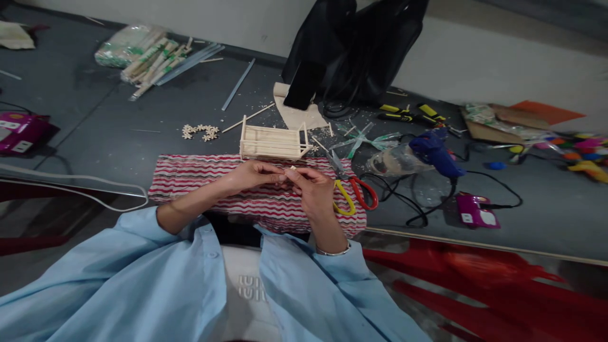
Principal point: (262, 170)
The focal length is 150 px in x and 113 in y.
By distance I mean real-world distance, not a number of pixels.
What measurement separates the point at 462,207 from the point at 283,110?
0.600m

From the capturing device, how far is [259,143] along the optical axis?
327 mm

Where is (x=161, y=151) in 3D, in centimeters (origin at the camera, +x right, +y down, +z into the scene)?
(-22.2, -5.5, 32.9)

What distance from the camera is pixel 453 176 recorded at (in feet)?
0.860

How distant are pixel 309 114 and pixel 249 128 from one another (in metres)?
0.202

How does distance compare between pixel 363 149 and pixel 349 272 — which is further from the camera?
pixel 363 149

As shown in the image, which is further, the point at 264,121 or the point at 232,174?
the point at 264,121

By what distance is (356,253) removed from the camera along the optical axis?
275 millimetres

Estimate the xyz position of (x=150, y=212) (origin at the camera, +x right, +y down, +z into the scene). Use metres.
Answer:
(-0.196, 0.097, 0.262)

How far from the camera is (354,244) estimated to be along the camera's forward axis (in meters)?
0.294

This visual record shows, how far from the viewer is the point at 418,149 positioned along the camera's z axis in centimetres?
27.5

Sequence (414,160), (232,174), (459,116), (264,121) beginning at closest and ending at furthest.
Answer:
1. (232,174)
2. (414,160)
3. (264,121)
4. (459,116)

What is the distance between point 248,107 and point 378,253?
1.017 metres

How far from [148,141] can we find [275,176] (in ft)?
0.980

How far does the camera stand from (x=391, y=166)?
33.4cm

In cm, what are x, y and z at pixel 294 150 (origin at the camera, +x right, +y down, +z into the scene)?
(7.0, -5.7, 33.0)

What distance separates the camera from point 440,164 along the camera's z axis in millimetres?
267

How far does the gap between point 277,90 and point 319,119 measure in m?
0.160

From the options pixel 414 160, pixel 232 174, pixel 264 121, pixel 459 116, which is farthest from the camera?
pixel 459 116

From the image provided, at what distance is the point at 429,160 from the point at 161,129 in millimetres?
561

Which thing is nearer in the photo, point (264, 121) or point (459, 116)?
point (264, 121)

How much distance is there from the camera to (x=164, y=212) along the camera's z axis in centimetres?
25.1

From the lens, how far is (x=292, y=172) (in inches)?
10.69
